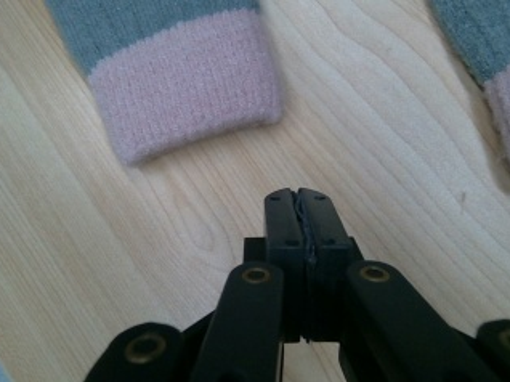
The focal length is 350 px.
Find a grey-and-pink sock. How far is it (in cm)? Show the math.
Location: (172, 55)
Opposite edges: (88, 82), (264, 31)
Size in the image = sqrt((264 - 88)**2 + (82 - 31)**2) = 183 px
Real size ~ 8.6 cm
Depth = focal length * real size / size in the image = 350 * 8.6 / 183 = 16.4 cm
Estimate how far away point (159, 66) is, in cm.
15.8
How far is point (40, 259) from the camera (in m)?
0.17
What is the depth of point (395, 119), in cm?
15.9
